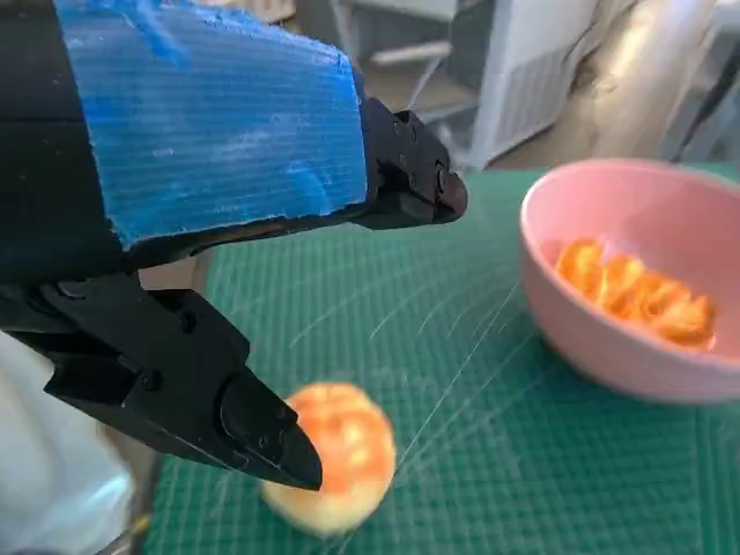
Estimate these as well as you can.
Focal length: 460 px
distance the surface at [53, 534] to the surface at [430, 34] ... 1.176 m.
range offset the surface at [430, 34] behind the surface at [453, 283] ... 0.718 m.
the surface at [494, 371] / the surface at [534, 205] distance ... 0.118 m.
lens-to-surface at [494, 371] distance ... 0.319 m.
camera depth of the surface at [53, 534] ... 0.240 m.
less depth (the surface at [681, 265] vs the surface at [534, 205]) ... The surface at [534, 205].
